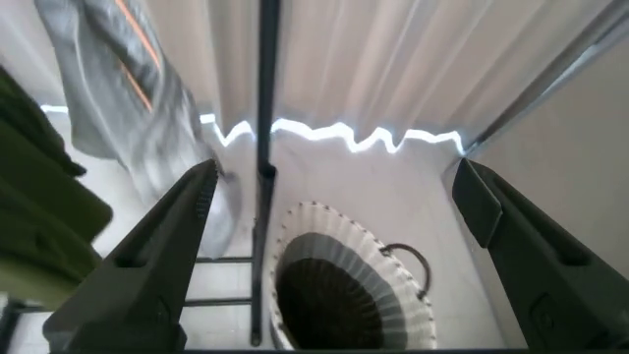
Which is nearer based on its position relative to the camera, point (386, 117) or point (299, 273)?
point (299, 273)

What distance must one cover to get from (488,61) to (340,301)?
1019mm

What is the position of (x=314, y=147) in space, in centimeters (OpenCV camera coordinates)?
(1.5, -13.3, 148.6)

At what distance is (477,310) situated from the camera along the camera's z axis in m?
1.208

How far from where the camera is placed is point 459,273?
1.282 meters

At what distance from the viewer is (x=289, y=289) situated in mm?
952

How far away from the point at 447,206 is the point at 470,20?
2.621ft

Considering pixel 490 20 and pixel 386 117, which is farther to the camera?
pixel 386 117

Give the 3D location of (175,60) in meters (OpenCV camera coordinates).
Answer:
(-0.493, -0.420, 1.142)

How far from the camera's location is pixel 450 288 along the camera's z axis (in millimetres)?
1239

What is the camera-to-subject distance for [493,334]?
116.3 cm

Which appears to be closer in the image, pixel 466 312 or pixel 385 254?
pixel 385 254

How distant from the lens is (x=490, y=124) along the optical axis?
148.6 cm

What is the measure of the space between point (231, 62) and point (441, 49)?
29.75 inches

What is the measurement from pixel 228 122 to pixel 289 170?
33.7cm

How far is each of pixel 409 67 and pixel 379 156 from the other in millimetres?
470

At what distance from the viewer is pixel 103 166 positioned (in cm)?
124.0

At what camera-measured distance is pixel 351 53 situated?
3.781ft

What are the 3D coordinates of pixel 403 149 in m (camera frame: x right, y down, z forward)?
(0.460, -0.133, 1.590)

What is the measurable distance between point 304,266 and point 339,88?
2.363 feet

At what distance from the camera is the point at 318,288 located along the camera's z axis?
1012 mm
